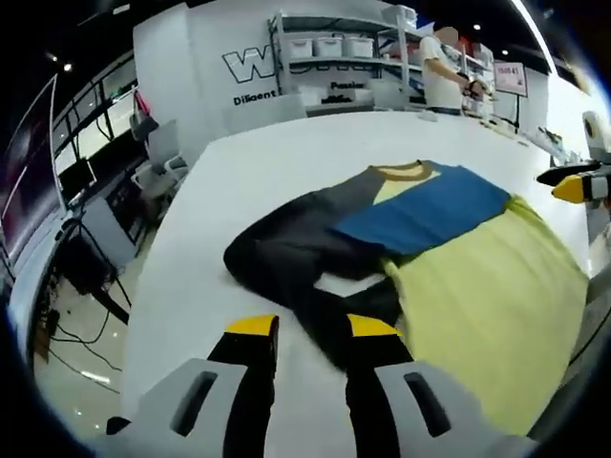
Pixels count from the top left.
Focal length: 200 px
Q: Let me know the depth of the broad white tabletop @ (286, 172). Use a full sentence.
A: The broad white tabletop @ (286, 172) appears at a camera distance of 0.381 m.
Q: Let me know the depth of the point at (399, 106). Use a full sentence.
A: The point at (399, 106) appears at a camera distance of 1.881 m.
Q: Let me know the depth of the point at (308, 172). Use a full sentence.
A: The point at (308, 172) appears at a camera distance of 0.369 m.
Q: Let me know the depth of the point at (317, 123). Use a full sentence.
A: The point at (317, 123) appears at a camera distance of 0.755 m.
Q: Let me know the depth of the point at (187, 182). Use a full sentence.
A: The point at (187, 182) appears at a camera distance of 0.442 m.
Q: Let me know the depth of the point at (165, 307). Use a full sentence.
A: The point at (165, 307) appears at a camera distance of 0.169 m.
